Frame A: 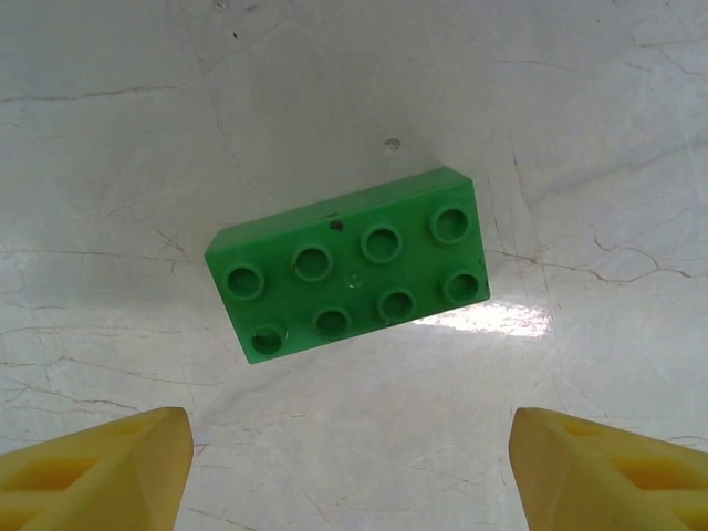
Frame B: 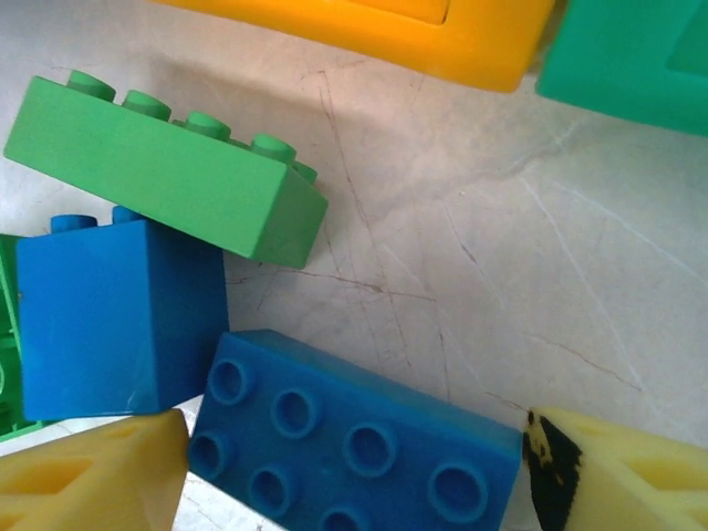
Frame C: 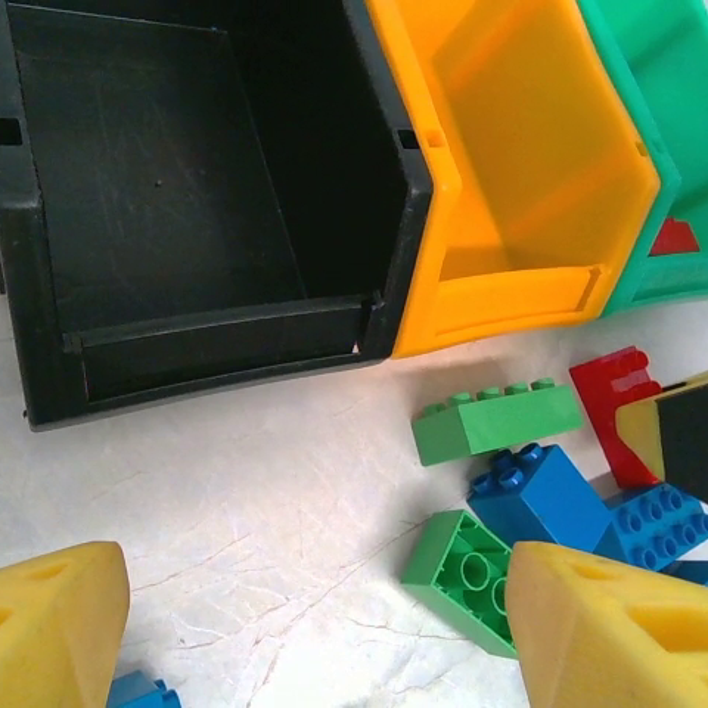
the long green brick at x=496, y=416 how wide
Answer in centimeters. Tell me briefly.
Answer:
Best guess: 2.4 centimetres.
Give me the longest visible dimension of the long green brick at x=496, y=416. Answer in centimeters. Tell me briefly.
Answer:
About 7.2 centimetres.
